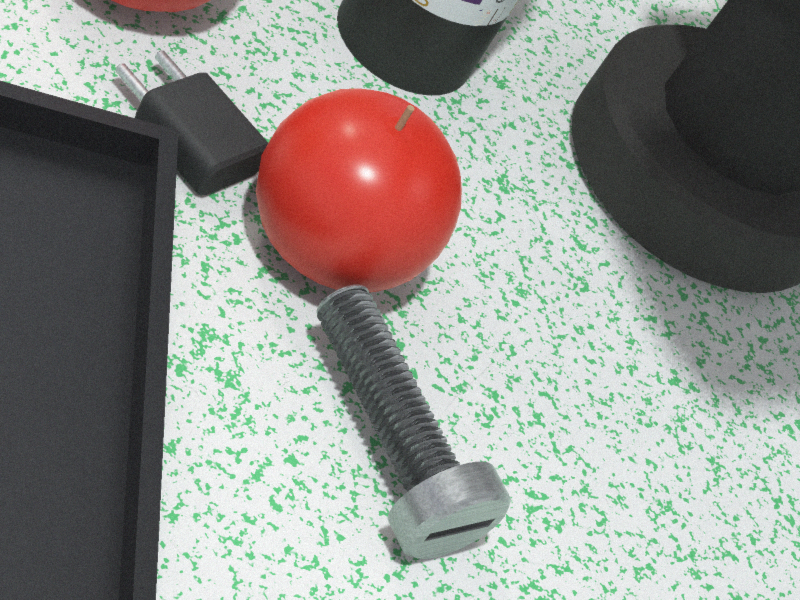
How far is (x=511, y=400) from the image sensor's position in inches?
25.92

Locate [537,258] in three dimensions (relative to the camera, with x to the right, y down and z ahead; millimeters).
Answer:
(52, -16, 711)

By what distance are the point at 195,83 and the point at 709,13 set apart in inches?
11.94

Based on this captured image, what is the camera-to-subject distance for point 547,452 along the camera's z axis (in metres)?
0.65

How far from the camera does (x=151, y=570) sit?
1.743ft

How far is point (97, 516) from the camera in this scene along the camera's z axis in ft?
1.81

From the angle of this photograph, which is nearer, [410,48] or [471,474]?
[471,474]

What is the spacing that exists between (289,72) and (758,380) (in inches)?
8.53

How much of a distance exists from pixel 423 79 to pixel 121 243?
0.547 ft

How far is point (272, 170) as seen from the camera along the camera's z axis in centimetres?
62.2

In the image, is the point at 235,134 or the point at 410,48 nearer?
the point at 235,134

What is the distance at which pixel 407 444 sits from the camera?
59.3 centimetres

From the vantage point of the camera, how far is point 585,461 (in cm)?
65.5

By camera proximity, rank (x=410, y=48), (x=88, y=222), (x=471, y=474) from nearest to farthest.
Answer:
1. (x=471, y=474)
2. (x=88, y=222)
3. (x=410, y=48)

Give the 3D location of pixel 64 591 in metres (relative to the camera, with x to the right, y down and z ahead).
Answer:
(-0.096, 0.083, 0.532)

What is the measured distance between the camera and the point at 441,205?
622 millimetres

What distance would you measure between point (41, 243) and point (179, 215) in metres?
0.06

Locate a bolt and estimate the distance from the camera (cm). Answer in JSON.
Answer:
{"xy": [411, 435], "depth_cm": 59.3}
